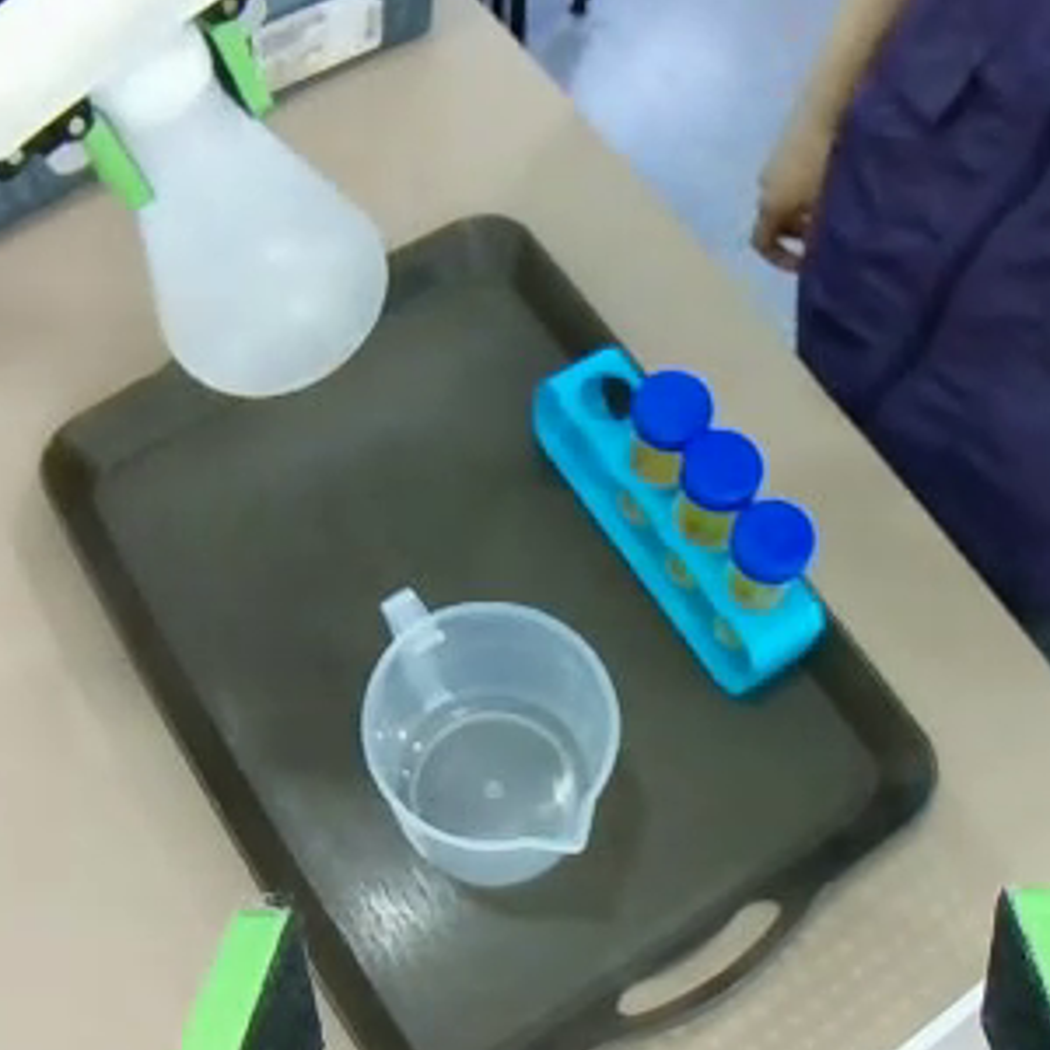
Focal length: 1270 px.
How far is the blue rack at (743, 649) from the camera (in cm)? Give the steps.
Actual size ≈ 17.4 cm
Edges: (560, 374), (788, 667)
Size in pixels = sqrt((788 - 560)^2 + (667 - 374)^2) = 371 px
Distance from the camera = focal length * actual size / size in pixels = 1270 * 17.4 / 371 = 59.6 cm
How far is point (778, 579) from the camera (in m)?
0.51
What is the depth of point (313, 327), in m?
0.41
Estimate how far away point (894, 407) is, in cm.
73.3
